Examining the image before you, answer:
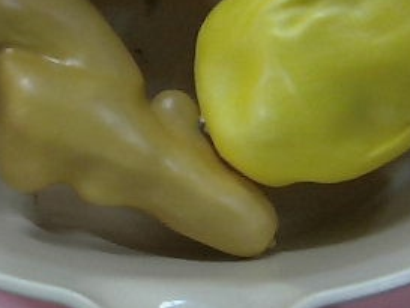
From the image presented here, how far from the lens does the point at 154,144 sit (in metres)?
0.174

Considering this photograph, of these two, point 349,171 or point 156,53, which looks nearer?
point 349,171

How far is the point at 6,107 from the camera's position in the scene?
167mm

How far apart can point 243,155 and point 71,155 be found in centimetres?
4.2

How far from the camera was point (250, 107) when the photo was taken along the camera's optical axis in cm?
16.5

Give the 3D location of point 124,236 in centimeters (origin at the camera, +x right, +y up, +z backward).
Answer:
(-2.3, -2.3, -19.3)

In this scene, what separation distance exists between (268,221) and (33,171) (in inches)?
2.38

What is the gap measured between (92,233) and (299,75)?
2.88 inches

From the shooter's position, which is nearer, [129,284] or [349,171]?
[129,284]

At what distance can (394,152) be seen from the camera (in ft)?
0.570

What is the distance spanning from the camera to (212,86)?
0.174 m

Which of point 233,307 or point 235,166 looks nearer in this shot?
point 233,307

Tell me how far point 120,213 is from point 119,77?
0.132ft

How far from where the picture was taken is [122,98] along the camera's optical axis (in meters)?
0.174

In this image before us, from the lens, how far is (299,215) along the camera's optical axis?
203 mm

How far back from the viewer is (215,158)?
0.587 feet

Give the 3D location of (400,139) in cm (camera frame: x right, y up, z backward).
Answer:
(4.6, 0.4, -17.2)
